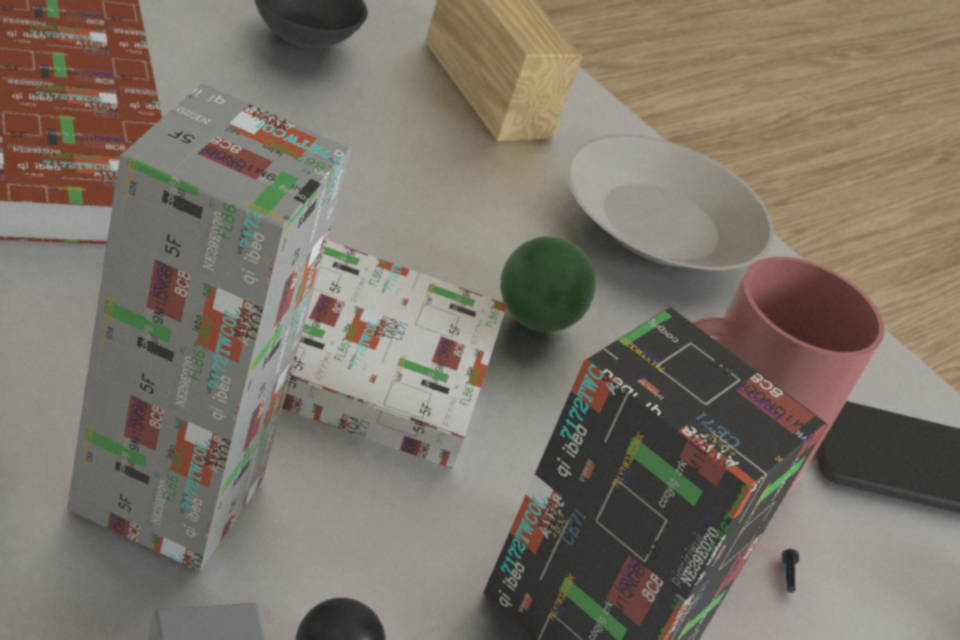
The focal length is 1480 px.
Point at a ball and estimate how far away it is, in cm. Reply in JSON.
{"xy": [548, 284], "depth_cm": 84.5}
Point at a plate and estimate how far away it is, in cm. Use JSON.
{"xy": [669, 202], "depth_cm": 102.6}
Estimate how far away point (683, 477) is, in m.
0.61
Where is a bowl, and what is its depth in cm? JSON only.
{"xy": [313, 20], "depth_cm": 108.0}
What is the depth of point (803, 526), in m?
0.82
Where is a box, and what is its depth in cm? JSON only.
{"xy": [650, 490], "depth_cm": 62.2}
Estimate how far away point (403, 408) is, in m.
0.77
